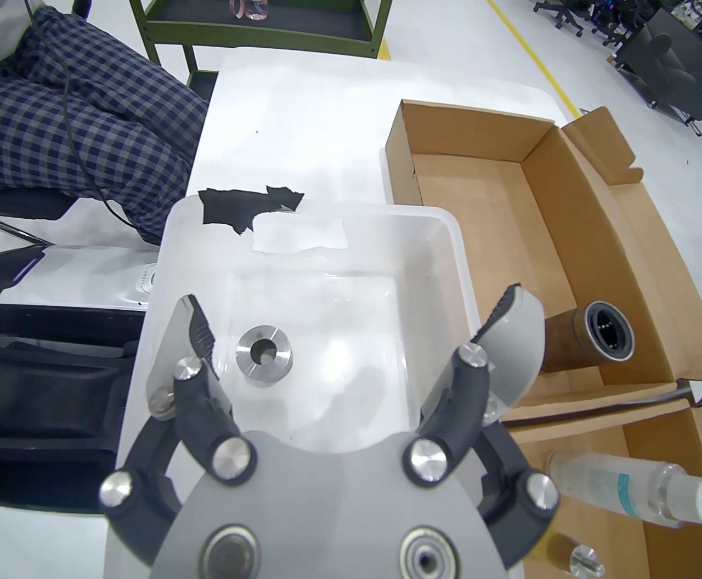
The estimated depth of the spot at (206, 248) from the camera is 22 cm.
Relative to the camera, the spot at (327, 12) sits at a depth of 85 cm.
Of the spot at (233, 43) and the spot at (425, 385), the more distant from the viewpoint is the spot at (233, 43).
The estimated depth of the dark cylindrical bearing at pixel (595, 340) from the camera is 19 cm.
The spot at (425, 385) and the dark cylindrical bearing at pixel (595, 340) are 14 cm apart.
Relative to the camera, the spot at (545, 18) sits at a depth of 248 cm.
